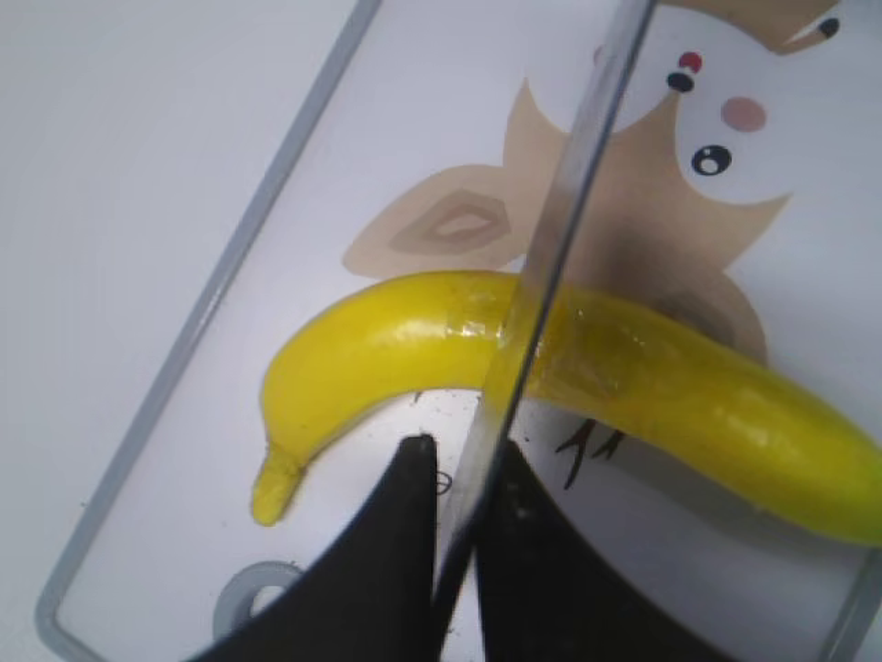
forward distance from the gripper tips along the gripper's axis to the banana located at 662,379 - 0.051 m
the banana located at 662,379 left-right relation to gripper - right
